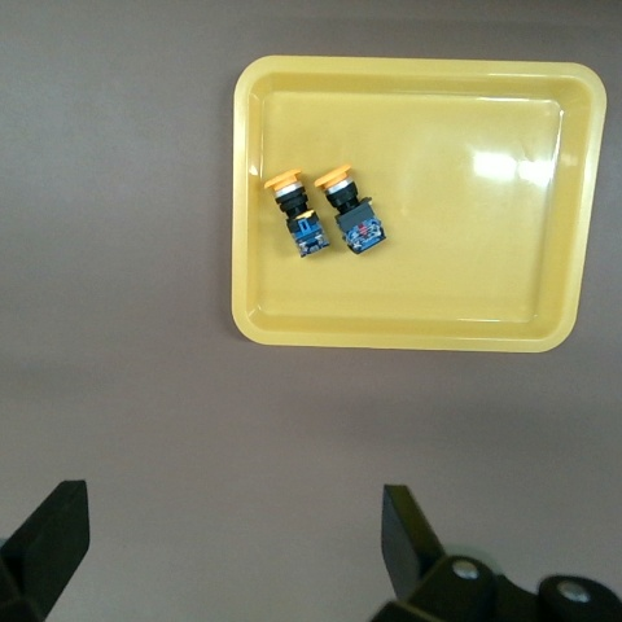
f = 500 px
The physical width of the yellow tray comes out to 13 in.
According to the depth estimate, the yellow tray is 19 in from the camera.
